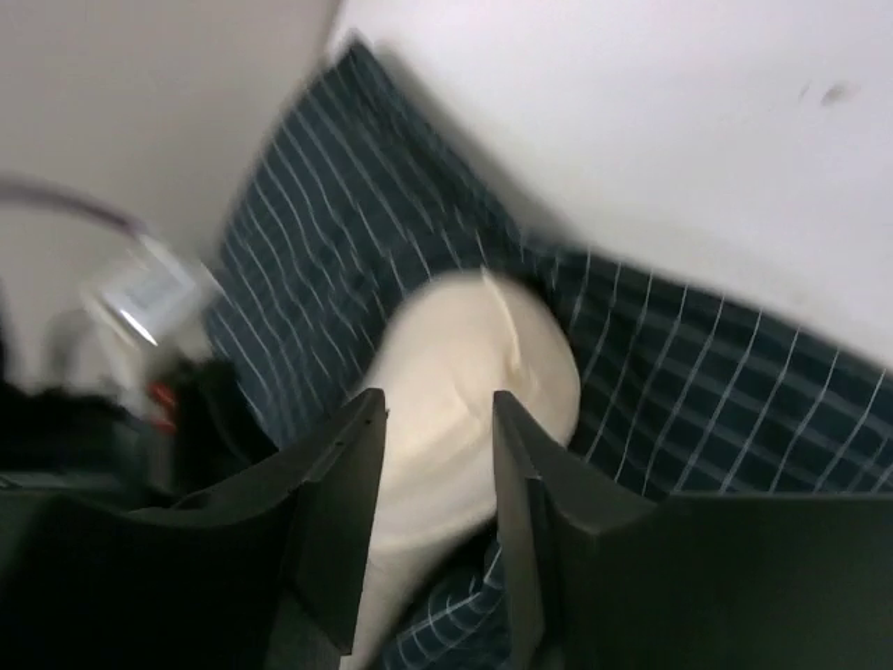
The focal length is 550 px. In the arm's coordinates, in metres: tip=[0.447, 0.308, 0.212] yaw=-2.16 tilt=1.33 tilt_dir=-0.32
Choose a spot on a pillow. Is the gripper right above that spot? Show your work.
Pillow: at (441, 468)
Spot straight below the gripper: (677, 448)
Gap right in the image ≈ -0.080 m
Gap up in the image ≈ -0.008 m
Image right, in the arm's axes = (cos(yaw), sin(yaw)) = (cos(-2.16), sin(-2.16)) = (-0.556, -0.831)
Image up, in the arm's axes = (-sin(yaw), cos(yaw)) = (0.831, -0.556)
Move = gap right × image right + gap up × image up = -0.080 × (-0.556, -0.831) + (-0.008) × (0.831, -0.556) = (0.038, 0.071) m
Target = tip + move = (0.447, 0.308) + (0.038, 0.071) = (0.485, 0.379) m
Distance to move = √(0.038² + 0.071²) = 0.081 m
Lined up (within 0.02 m)? 0.081 ≥ 0.02, so no
